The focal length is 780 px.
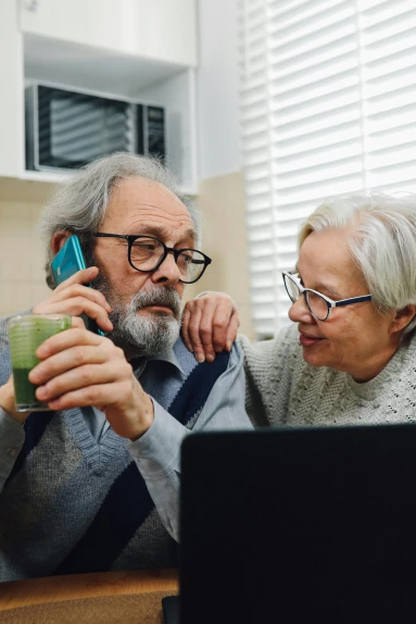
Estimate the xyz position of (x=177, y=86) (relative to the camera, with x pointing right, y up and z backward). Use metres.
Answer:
(-0.12, 0.91, -3.14)

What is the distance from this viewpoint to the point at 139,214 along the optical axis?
1.45 metres

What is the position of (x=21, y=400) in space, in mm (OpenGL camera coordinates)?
(-231, -110, -975)

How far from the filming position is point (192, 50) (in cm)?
304

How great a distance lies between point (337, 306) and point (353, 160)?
1047 millimetres

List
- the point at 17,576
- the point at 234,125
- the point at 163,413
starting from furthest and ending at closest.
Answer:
the point at 234,125 → the point at 17,576 → the point at 163,413

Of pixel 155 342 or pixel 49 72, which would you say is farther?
pixel 49 72

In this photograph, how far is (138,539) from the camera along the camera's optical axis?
1299mm

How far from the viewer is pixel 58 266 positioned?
148 cm

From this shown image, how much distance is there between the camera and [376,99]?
88.2 inches

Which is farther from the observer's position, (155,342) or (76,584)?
(155,342)

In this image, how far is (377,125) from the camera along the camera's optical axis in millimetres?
2234

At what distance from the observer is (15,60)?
8.42 feet

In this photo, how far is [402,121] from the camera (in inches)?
85.1

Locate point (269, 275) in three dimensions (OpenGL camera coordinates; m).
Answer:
(0.21, 0.12, -2.65)

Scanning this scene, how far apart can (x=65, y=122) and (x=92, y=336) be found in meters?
1.88

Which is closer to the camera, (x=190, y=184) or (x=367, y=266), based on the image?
(x=367, y=266)

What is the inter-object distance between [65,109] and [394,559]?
2.29m

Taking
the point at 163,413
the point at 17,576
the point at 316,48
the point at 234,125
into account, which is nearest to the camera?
the point at 163,413

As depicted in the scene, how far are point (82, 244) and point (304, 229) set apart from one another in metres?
0.43

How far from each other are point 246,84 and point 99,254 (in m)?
1.53

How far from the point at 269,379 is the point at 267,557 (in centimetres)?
97

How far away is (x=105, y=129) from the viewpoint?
2800 millimetres
